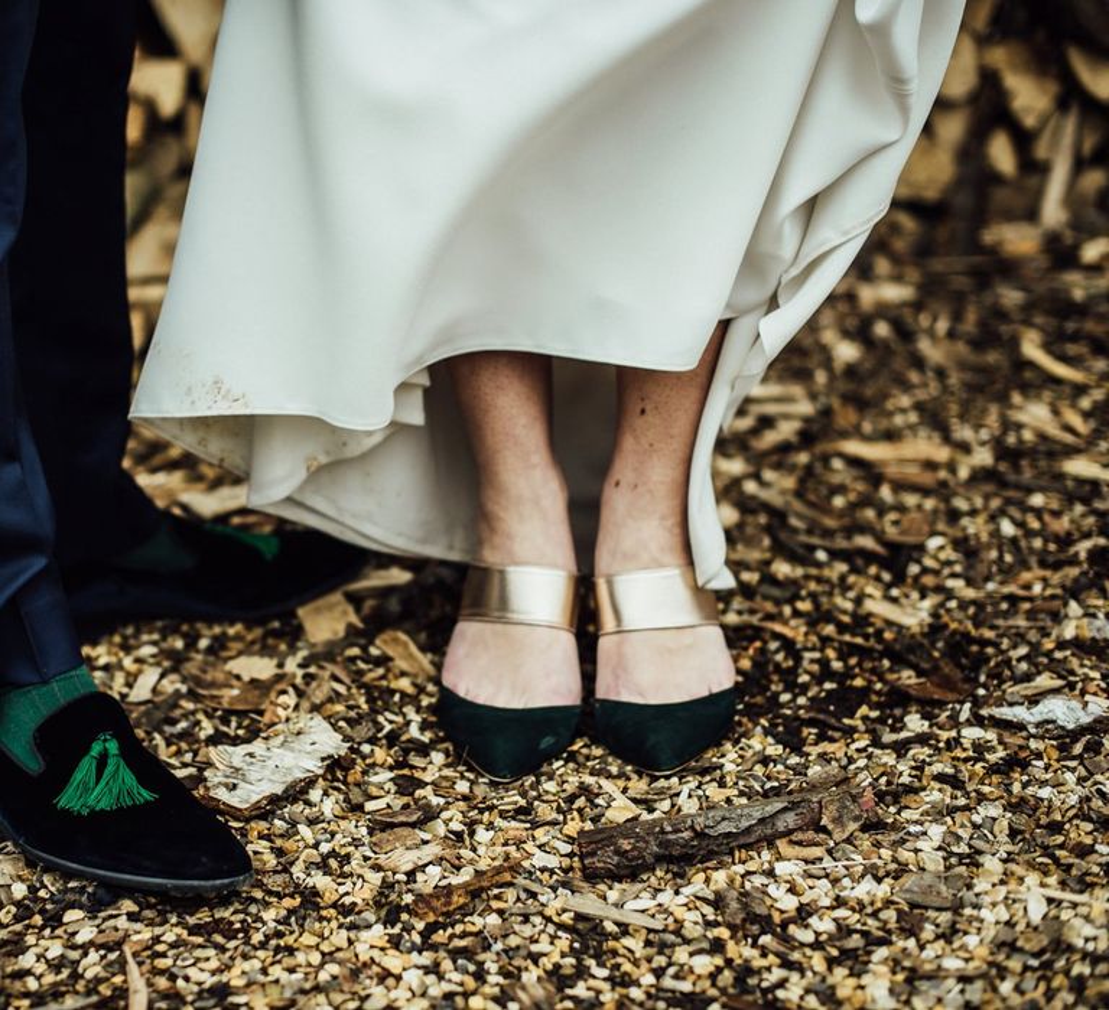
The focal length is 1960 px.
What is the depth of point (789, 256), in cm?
121.3
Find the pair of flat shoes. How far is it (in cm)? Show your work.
Location: (614, 719)
Opposite edges: (441, 687), (732, 687)
Span in pixels = 732 - 441 = 291 px
Real span ≈ 18.6 cm
Depth = focal length * real span / span in pixels = 1960 * 18.6 / 291 = 125.3 cm
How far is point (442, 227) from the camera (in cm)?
116.2
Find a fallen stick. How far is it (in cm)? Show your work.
Location: (711, 830)
Opposite edges: (581, 859), (867, 795)
Span in pixels = sqrt((867 - 581)^2 + (859 - 795)^2) = 293 px
Real span ≈ 17.3 cm
Depth = focal length * real span / span in pixels = 1960 * 17.3 / 293 = 115.7 cm
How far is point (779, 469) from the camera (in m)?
1.629
